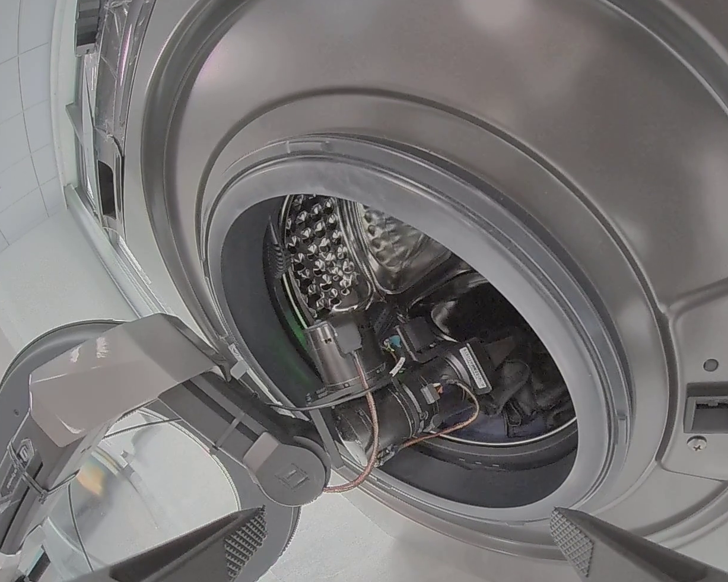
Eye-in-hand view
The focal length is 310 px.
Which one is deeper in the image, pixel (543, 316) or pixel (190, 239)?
pixel (190, 239)
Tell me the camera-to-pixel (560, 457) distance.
~195mm
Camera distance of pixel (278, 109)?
~107mm
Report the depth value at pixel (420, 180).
~93mm
